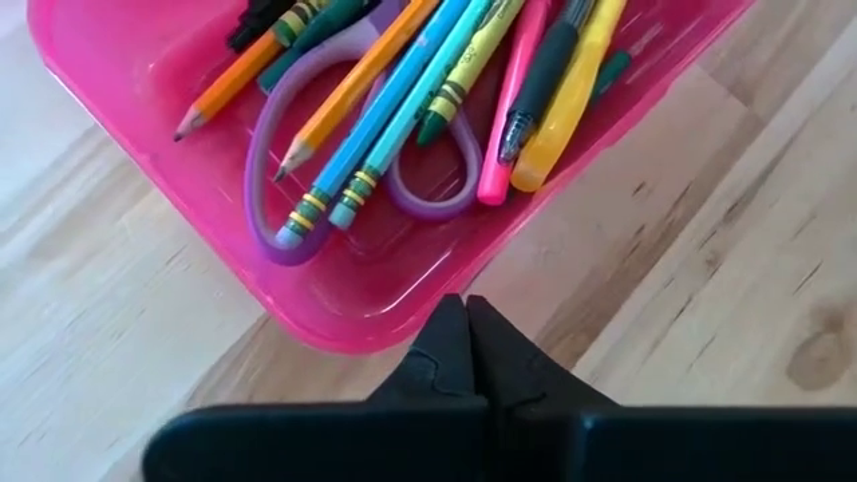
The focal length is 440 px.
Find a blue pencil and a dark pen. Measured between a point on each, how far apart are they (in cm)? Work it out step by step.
Blue pencil: at (409, 114), depth ≈ 13.5 cm
Dark pen: at (557, 46), depth ≈ 13.8 cm
Gap across the image ≈ 5.3 cm
Depth gap = 13.8 − 13.5 = 0.3 cm
Distance = √(gap across the image² + depth gap²) = √(5.3² + 0.3²) = 5.3 cm
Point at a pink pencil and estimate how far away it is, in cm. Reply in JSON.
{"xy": [496, 176], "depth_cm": 13.7}
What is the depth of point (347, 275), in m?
0.146
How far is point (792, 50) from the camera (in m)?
0.174
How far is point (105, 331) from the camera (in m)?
0.140
